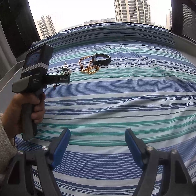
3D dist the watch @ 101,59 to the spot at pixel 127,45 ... 0.233 m
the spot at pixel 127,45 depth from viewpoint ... 0.462 m
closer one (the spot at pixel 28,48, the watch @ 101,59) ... The watch @ 101,59
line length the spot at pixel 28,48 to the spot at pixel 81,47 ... 0.663 m
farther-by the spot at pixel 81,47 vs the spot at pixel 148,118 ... 0.353 m
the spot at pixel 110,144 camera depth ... 0.160 m
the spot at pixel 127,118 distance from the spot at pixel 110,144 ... 0.065 m
